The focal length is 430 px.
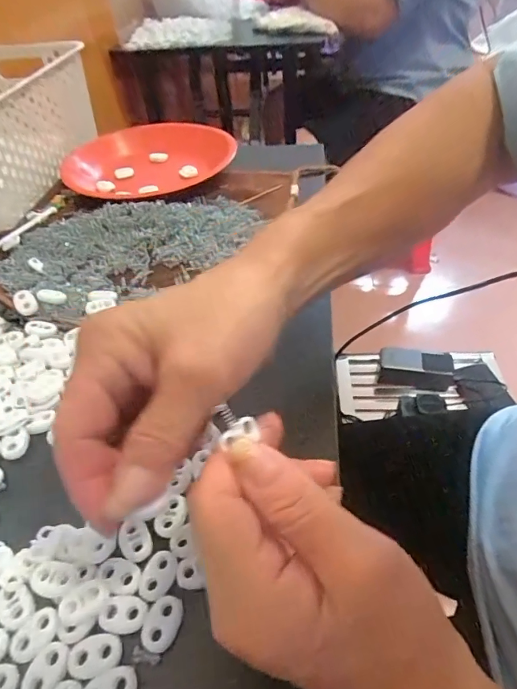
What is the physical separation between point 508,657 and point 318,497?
0.24 meters

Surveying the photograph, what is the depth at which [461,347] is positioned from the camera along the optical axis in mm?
879

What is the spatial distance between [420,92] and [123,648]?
1.44 meters

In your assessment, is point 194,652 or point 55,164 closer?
point 194,652

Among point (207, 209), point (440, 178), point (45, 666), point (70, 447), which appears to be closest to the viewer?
point (70, 447)

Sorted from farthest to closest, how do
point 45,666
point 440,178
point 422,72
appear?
point 422,72 → point 440,178 → point 45,666

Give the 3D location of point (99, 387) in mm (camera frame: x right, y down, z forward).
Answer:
(-63, 17, 171)

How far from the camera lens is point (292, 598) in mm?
137

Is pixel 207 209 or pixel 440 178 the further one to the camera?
pixel 207 209

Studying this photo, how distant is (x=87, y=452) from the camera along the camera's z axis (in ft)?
0.55

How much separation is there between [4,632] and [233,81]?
133.1 cm

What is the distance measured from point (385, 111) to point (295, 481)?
1.39 metres

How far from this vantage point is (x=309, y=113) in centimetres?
117.9

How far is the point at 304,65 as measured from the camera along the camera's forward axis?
3.453 feet

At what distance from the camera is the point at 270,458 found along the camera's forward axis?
16.4 cm

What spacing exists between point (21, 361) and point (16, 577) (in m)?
0.15

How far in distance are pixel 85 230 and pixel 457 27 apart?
1.19 meters

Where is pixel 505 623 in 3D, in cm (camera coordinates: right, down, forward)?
(16.5, 18.6, 29.0)

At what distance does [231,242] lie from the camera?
40.2 centimetres

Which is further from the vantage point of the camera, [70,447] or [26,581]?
[26,581]

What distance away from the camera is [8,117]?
0.67 meters

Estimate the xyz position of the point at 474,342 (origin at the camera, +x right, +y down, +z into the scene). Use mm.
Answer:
(433, -4, 869)

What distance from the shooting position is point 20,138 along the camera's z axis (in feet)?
2.31
